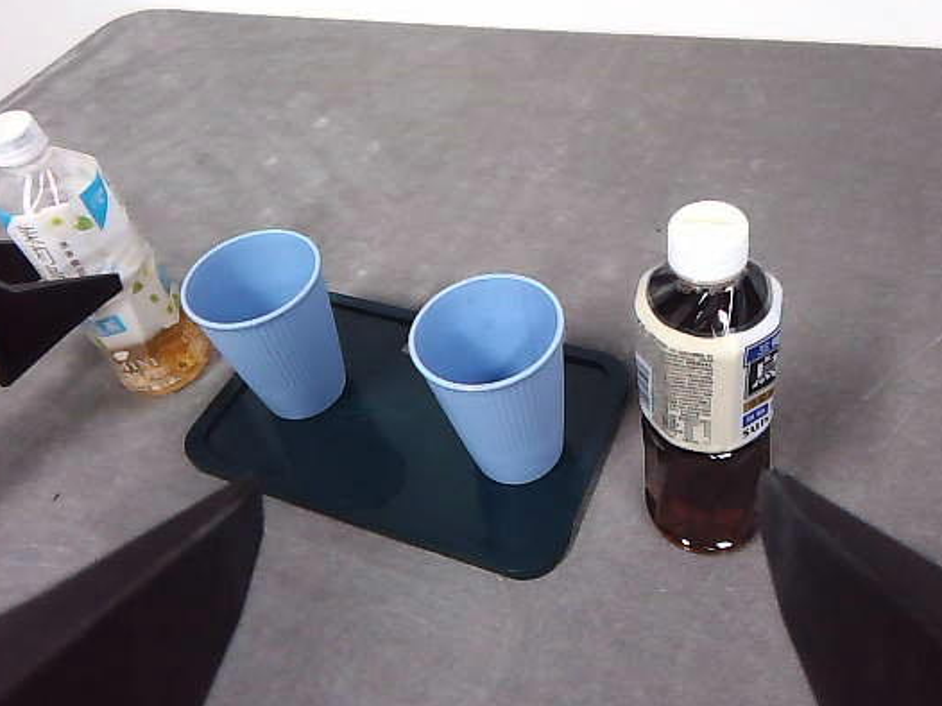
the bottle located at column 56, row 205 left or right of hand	Left.
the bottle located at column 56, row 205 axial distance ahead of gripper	33.2 cm.
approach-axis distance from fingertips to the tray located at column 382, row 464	32.2 cm.
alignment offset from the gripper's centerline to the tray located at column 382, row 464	7.9 cm to the left, then 19.8 cm down.
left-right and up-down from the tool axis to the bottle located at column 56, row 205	24.9 cm to the left, then 3.8 cm down.
